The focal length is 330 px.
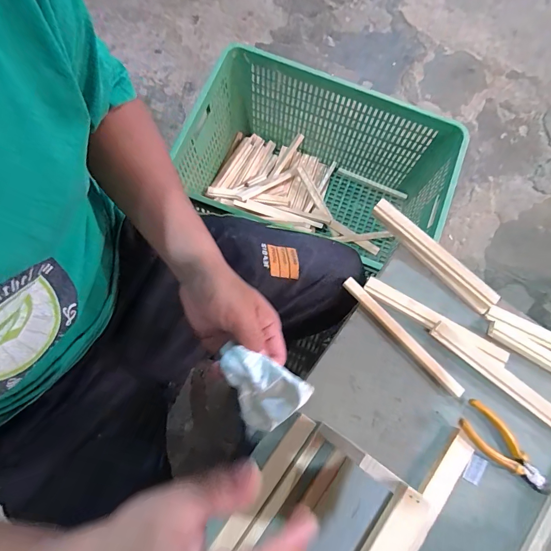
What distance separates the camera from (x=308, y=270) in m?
0.51

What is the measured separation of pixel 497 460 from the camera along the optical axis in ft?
1.38

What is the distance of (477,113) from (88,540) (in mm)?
1480

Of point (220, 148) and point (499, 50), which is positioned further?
point (499, 50)

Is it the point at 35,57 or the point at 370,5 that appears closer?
the point at 35,57

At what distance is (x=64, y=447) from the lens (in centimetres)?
39.7

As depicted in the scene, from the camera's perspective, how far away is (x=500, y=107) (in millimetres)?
1216

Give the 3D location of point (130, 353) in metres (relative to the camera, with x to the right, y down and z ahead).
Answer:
(-0.193, 0.107, 0.433)

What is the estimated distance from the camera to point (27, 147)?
23.5 centimetres

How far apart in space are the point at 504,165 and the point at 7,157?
1355mm

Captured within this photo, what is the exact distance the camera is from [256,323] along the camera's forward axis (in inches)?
12.53

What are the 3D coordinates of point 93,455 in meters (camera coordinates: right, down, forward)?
(-0.237, 0.237, 0.410)

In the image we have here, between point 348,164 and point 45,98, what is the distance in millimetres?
920

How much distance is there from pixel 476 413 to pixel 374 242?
63.8 cm

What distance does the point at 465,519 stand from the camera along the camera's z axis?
1.382 feet

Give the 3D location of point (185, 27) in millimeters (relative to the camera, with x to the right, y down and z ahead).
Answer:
(-326, -878, 1305)

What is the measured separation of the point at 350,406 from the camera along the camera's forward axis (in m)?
0.46

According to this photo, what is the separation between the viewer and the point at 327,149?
1047 millimetres

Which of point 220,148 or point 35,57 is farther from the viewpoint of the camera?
point 220,148

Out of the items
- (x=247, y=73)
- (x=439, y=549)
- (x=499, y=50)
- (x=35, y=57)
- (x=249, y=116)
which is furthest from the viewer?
(x=499, y=50)

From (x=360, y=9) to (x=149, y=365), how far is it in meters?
1.52

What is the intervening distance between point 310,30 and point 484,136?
71.9 centimetres

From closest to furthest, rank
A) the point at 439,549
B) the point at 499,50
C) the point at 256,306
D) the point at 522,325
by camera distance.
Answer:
the point at 256,306 → the point at 439,549 → the point at 522,325 → the point at 499,50
